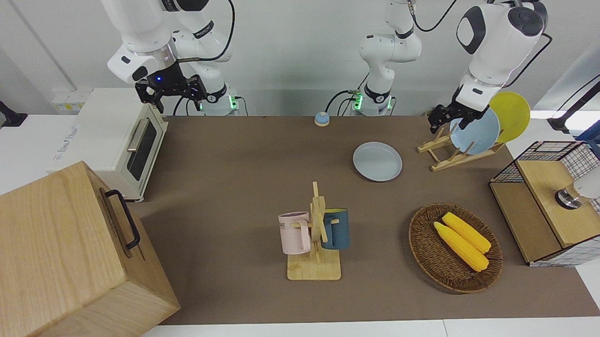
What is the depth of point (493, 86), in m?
0.650
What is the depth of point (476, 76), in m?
0.655
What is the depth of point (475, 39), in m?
0.628
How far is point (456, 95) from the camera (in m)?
0.733
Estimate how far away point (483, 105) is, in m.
0.646
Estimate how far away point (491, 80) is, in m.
0.639
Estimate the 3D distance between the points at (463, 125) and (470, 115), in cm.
6.3
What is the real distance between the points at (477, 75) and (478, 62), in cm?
2.8
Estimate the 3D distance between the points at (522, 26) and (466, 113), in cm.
25.5
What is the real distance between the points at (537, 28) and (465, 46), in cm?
13.2
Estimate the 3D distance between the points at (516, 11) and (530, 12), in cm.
2.7
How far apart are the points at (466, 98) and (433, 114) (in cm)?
12.8
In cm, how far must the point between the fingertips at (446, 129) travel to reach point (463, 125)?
4.8
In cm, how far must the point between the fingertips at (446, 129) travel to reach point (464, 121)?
5.1
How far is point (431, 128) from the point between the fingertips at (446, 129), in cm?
5.8
